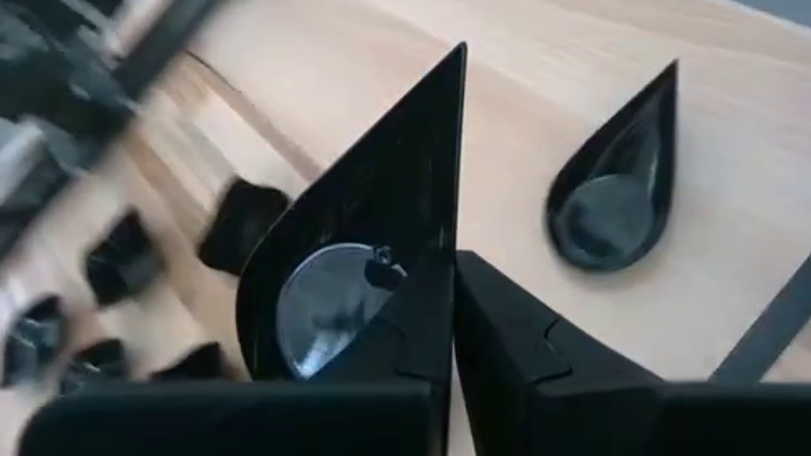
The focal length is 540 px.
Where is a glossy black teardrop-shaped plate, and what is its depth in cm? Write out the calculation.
Location: (615, 184)
Edges: (594, 134), (670, 210)
Apparent size = sqrt((670 - 594)**2 + (210 - 134)**2) = 107 px
Real size ~ 4.6 cm
Depth = focal length * real size / apparent size = 540 * 4.6 / 107 = 23.2 cm
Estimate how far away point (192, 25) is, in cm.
72.5
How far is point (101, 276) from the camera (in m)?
0.57
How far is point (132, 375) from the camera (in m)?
0.53
